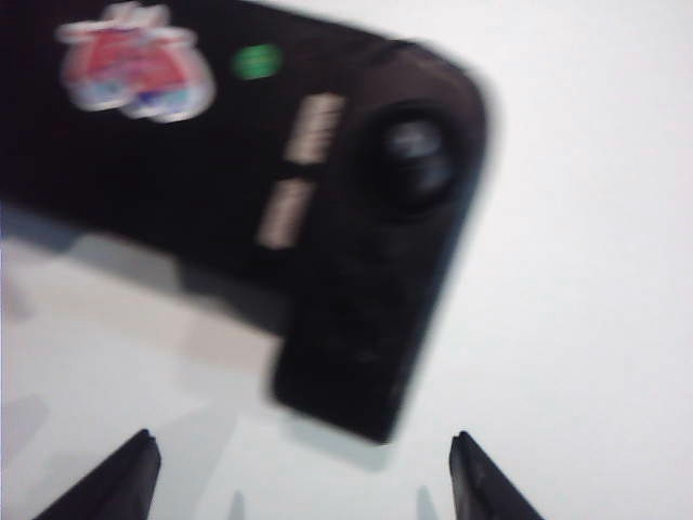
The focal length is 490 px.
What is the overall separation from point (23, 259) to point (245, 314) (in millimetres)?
94

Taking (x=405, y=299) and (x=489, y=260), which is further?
(x=489, y=260)

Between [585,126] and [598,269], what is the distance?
46mm

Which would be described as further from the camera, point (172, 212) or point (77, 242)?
point (77, 242)

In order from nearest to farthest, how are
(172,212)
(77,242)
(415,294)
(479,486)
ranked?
1. (479,486)
2. (415,294)
3. (172,212)
4. (77,242)

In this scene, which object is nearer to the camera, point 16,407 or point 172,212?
point 172,212

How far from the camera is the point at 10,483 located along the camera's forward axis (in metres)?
0.208

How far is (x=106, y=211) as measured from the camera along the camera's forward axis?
0.154 meters

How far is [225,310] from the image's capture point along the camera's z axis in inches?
7.28

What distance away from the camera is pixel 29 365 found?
201 millimetres

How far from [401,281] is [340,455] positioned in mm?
87

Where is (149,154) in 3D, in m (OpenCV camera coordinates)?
(-0.062, -0.032, 0.150)

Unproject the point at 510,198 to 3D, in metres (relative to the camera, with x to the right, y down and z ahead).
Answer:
(0.052, -0.020, 0.164)

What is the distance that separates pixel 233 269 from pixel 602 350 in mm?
122

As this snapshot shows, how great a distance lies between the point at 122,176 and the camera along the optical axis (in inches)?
6.00

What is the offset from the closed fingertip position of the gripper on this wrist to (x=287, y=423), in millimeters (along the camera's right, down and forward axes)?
(-16, 25, 89)

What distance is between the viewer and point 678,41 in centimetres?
15.1

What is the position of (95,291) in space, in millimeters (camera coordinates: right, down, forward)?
(-100, 13, 192)

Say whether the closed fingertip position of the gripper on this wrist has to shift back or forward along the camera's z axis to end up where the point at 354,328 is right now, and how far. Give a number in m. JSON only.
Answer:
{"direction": "forward", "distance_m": 0.037}

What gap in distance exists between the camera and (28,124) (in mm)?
156

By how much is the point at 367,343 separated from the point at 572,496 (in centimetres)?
9.9

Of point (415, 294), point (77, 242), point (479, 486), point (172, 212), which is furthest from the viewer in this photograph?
point (77, 242)

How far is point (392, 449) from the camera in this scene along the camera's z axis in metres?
0.179

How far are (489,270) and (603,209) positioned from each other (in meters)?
0.040

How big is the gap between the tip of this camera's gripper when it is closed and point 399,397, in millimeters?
43

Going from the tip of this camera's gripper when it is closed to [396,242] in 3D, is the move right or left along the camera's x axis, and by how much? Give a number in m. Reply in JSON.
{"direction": "right", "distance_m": 0.020}

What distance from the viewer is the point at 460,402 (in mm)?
173
